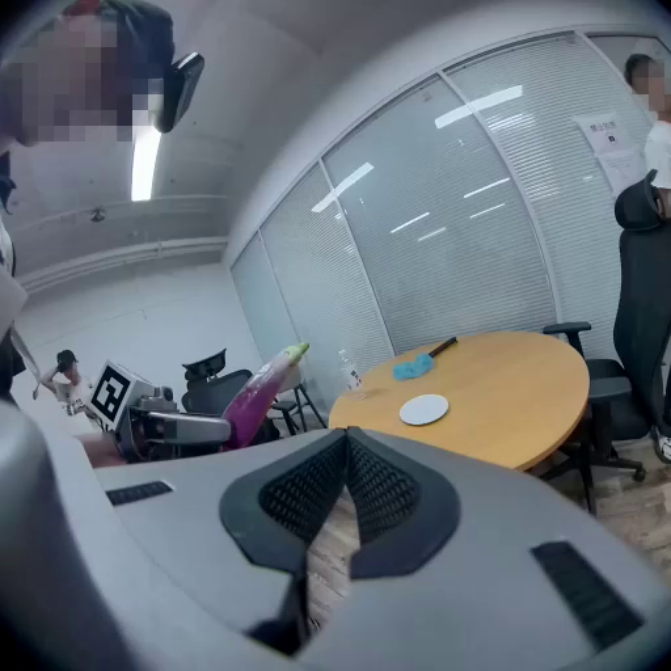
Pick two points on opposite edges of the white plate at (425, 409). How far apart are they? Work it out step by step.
Actual size ≈ 15.0 cm
Opposite edges: (399, 415), (447, 404)
Size in pixels = √((447 - 399)² + (415 - 404)²) = 49 px
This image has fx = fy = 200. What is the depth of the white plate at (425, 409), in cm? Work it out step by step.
Distance = focal length · actual size / size in pixels = 200 · 15.0 / 49 = 61.2 cm
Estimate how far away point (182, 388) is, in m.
2.109
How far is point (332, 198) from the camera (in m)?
1.378
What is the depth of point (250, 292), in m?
2.480
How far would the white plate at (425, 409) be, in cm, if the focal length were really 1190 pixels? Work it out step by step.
Distance = focal length · actual size / size in pixels = 1190 · 15.0 / 49 = 364.3 cm
